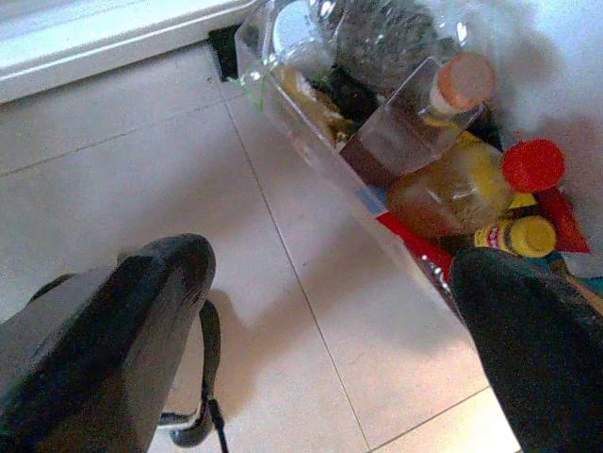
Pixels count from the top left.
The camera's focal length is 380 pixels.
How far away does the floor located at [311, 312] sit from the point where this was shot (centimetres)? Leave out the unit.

59.0

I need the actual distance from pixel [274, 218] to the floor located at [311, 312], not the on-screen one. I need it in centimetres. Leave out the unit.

15.7

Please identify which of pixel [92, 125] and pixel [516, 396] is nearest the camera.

pixel [516, 396]

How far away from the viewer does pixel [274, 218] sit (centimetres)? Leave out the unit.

59.8

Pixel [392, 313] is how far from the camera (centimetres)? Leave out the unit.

59.8

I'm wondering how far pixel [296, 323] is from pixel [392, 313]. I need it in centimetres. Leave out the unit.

15.1

